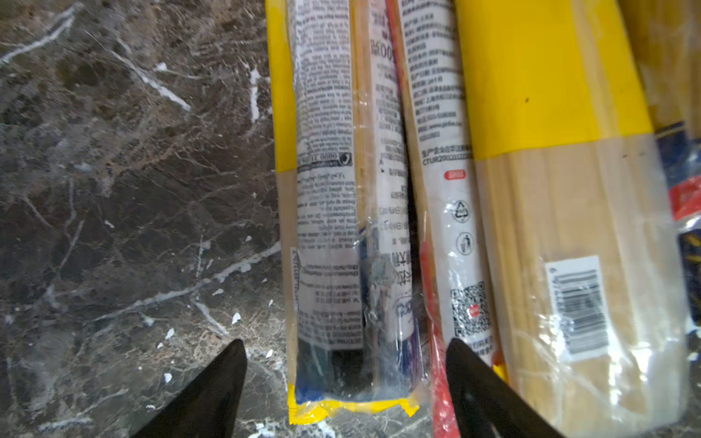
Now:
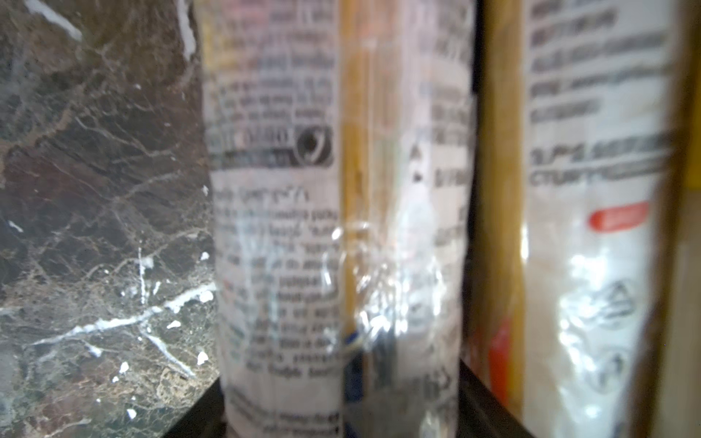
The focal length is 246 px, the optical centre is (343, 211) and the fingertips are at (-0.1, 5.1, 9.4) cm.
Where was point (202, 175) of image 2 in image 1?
[254, 185]
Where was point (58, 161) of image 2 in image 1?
[155, 178]
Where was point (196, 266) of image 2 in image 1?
[241, 245]
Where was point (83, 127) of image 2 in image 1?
[179, 158]
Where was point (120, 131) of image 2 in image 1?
[203, 160]
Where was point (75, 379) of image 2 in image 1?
[123, 350]
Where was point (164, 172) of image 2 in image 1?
[228, 184]
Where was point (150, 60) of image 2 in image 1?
[230, 122]
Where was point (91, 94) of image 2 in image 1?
[188, 139]
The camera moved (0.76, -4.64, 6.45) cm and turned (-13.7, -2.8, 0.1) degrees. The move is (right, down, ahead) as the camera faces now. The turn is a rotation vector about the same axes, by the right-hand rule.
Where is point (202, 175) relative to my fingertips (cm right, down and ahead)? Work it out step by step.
Same point in image 1: (254, 185)
Lens distortion: small
Without the rotation = (254, 185) rotated by (13.7, 2.8, -0.1) degrees = (263, 124)
Disparity in x = 263 − 202 = 61 px
Pixels from centre = 263 − 343 = -80 px
Depth = (focal length × move right − pixels from centre × move ahead) / disparity = (246 × 0.76 − (-80) × 6.45) / 61 = (186.96 − (-516)) / 61 = 702.96 / 61 = 11.5 cm
Right of the camera = (x − centre x) × depth / focal length = (202 − 343) × 11.5 / 246 = -6.6 cm
Down from the camera = (y − centre y) × depth / focal length = (175 − 211) × 11.5 / 246 = -1.7 cm
From the fingertips = (right, down, depth) − fingertips = (-6.6, -1.7, 11.5) − (-0.1, 5.1, 9.4) = (-6.5, -6.8, 2.1) cm
Between the fingers? no
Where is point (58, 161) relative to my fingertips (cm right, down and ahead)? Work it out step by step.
Same point in image 1: (155, 178)
Lens distortion: small
Without the rotation = (155, 178) rotated by (13.7, 2.8, -0.1) degrees = (162, 118)
Disparity in x = 162 − 58 = 104 px
Pixels from centre = 162 − 343 = -181 px
Depth = (focal length × move right − pixels from centre × move ahead) / disparity = (246 × 0.76 − (-181) × 6.45) / 104 = (186.96 − (-1167.45)) / 104 = 1354.41 / 104 = 13.0 cm
Right of the camera ≈ -15.1 cm
Down from the camera ≈ -2.5 cm
From the fingertips = (right, down, depth) − fingertips = (-15.1, -2.5, 13.0) − (-0.1, 5.1, 9.4) = (-15.0, -7.6, 3.6) cm
Between the fingers? no
